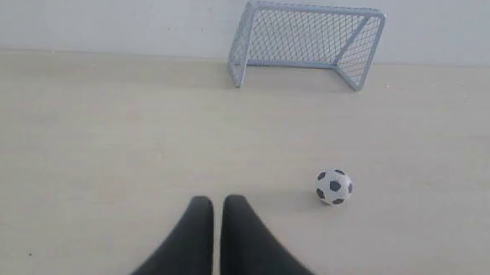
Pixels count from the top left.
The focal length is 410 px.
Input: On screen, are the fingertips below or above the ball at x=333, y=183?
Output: below
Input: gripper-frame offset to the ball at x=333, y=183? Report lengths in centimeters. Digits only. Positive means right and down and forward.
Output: [10.8, 11.1, 25.5]
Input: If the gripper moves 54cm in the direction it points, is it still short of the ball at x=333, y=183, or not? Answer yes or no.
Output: no
